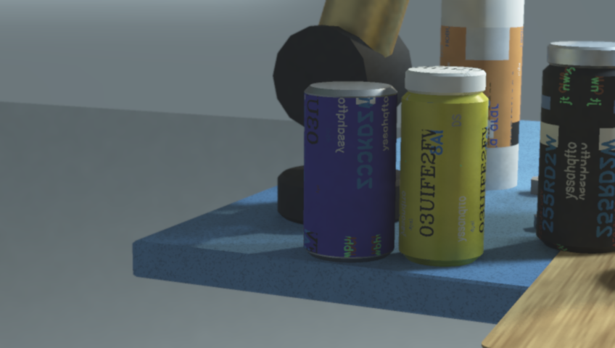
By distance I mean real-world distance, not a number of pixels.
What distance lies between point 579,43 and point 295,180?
247mm

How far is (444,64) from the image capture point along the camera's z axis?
1104 mm

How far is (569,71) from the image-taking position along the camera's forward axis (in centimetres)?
84.0

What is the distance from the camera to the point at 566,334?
0.673 meters

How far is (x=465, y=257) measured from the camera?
823 mm

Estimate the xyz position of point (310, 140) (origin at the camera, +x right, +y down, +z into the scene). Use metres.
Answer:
(0.002, -0.024, 0.832)

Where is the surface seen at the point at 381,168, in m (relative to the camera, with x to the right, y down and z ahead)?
(0.052, -0.004, 0.828)

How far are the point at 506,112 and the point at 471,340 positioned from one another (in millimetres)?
1544

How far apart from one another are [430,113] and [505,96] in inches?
11.96

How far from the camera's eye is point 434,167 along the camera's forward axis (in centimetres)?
80.9

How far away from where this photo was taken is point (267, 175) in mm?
4507

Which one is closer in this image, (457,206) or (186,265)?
(457,206)

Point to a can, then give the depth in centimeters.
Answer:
(349, 170), 82.0 centimeters

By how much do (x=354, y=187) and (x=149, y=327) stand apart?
6.221 feet

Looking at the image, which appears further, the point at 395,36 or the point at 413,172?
the point at 395,36

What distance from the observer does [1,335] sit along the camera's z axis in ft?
8.490

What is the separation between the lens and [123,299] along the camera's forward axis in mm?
2868
